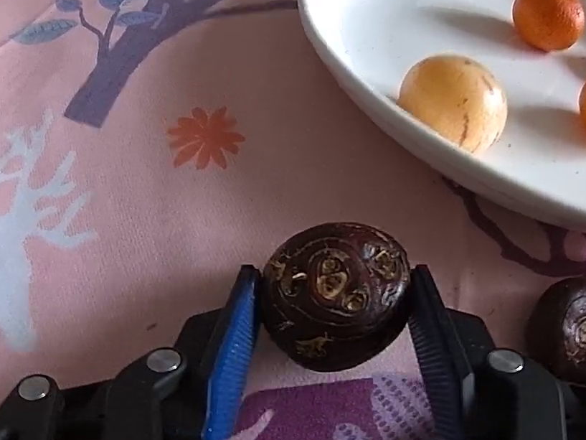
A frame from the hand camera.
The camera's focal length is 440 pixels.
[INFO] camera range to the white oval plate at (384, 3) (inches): 9.8
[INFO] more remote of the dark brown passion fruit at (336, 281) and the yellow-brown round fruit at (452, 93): yellow-brown round fruit
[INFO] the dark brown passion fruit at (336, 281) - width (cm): 3.7
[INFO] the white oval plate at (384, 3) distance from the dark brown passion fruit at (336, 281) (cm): 19.2
